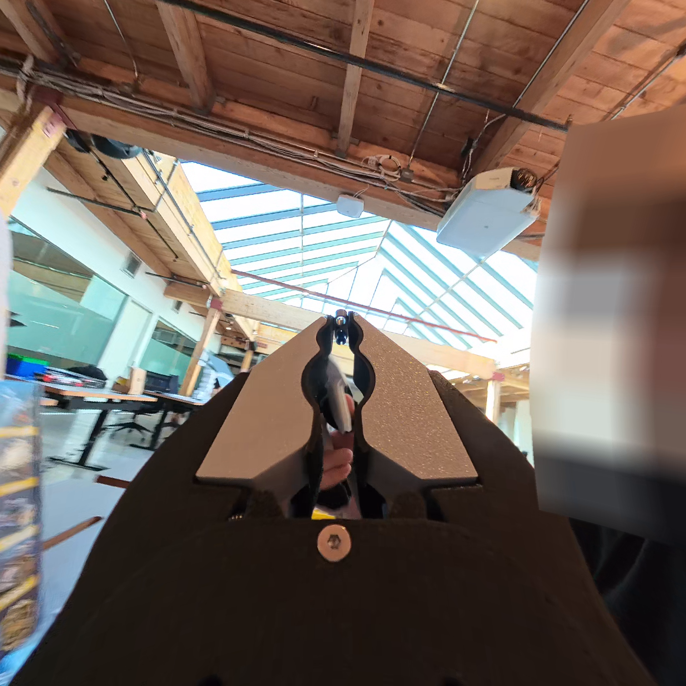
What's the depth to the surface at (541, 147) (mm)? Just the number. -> 2397
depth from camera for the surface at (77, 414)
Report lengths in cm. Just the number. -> 494.9
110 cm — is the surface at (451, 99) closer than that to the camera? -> No.
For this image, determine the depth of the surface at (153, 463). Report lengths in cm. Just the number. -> 6.8
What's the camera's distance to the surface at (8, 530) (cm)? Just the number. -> 24.2
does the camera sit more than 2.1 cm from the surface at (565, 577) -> Yes.
